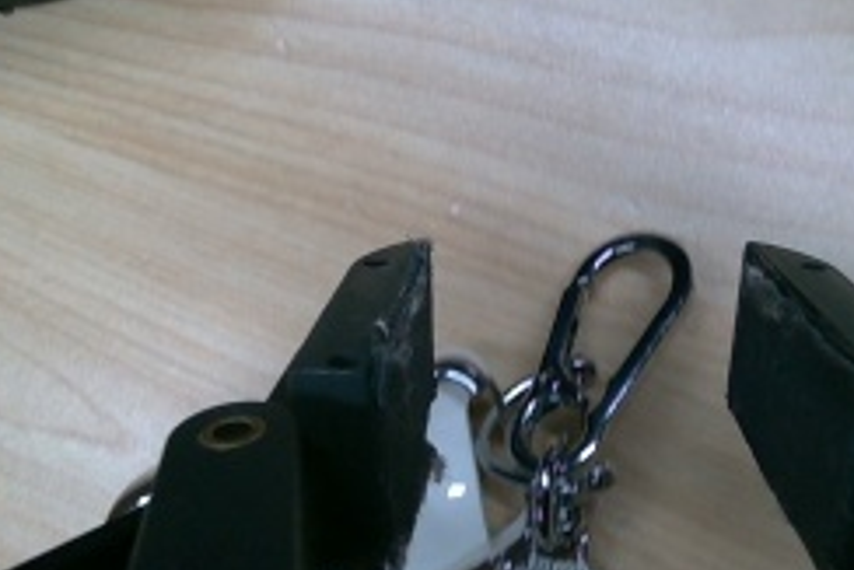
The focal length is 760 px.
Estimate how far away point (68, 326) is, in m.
0.144
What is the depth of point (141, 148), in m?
0.147
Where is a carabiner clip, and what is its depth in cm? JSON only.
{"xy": [558, 389], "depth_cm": 12.6}
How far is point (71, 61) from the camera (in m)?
0.151
